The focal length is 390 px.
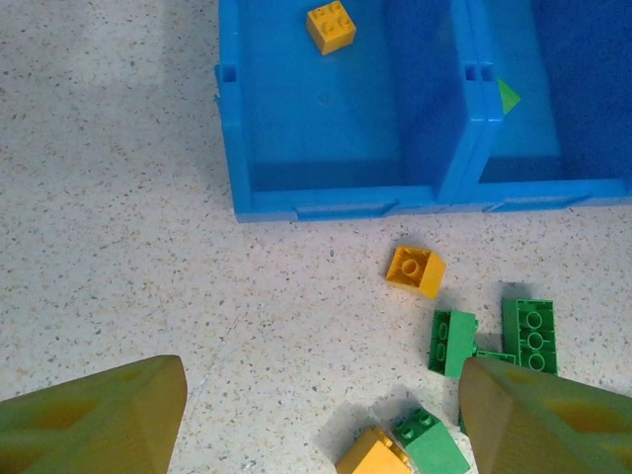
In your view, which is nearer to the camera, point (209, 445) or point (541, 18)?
point (209, 445)

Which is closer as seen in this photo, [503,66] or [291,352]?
[291,352]

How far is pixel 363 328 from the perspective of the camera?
30.5cm

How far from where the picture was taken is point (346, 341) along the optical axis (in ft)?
0.989

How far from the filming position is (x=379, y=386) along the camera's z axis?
298mm

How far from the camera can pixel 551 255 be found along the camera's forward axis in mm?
334

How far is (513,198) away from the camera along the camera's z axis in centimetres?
27.8

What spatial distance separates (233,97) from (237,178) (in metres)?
0.047

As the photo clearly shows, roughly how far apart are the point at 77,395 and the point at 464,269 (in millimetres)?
304

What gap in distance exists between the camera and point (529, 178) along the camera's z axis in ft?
1.118

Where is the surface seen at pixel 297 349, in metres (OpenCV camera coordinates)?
(-0.014, 0.087, 0.296)

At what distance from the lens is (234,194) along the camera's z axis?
24.2 centimetres

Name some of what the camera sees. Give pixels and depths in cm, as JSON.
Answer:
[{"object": "table", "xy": [321, 415], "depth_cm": 28.9}, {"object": "orange lego", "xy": [415, 271], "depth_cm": 29.5}]

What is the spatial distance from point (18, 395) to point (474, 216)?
377mm

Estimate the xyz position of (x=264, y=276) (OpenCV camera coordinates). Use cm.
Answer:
(-4.1, 3.2, 30.4)

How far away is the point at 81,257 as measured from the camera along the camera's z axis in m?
0.291

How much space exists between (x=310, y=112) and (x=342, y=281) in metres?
0.147

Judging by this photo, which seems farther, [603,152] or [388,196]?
[603,152]
